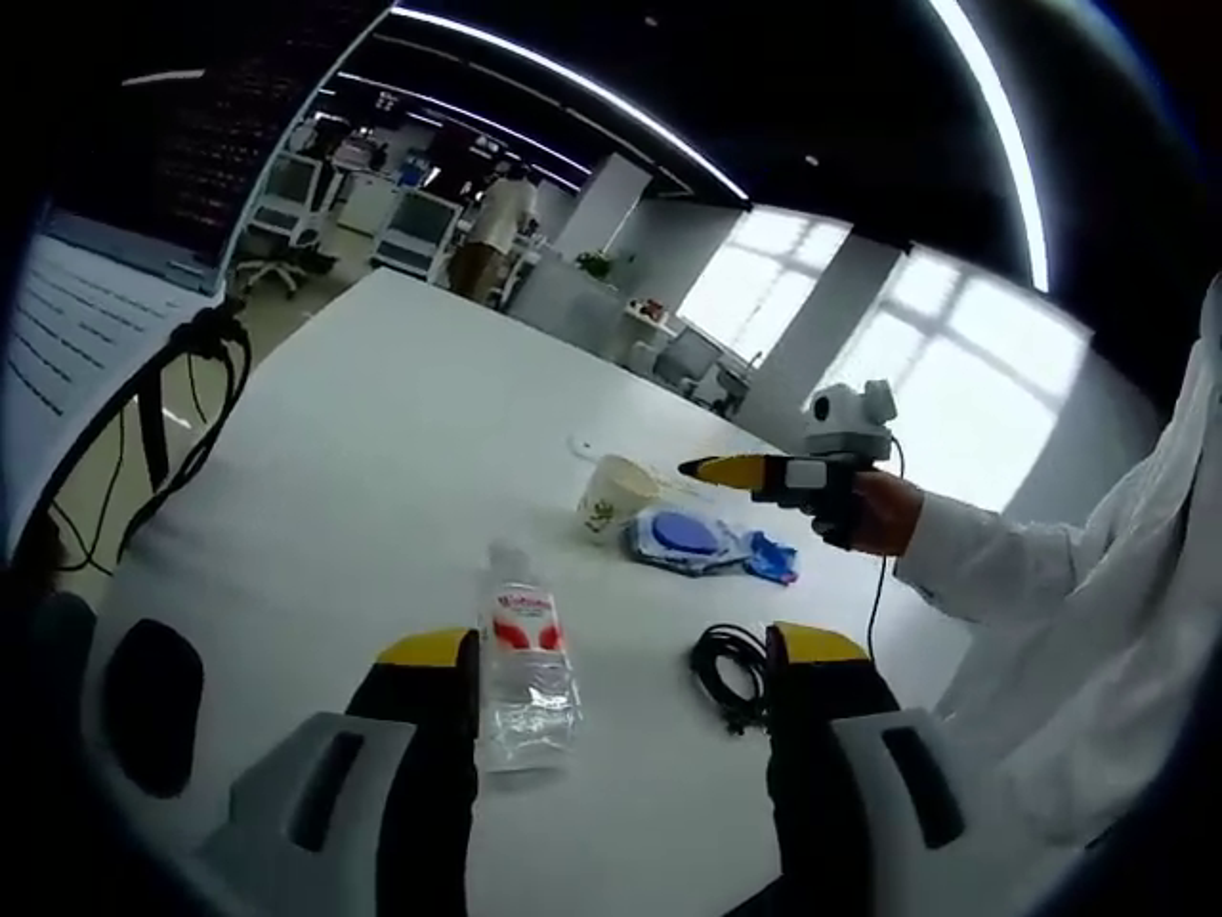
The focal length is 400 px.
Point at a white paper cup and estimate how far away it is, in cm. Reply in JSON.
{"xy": [621, 488], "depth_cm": 39.8}
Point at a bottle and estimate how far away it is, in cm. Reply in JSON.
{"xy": [531, 707], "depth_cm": 19.6}
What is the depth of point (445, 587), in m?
0.276
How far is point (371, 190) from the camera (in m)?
3.467
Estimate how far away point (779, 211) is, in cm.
369.0
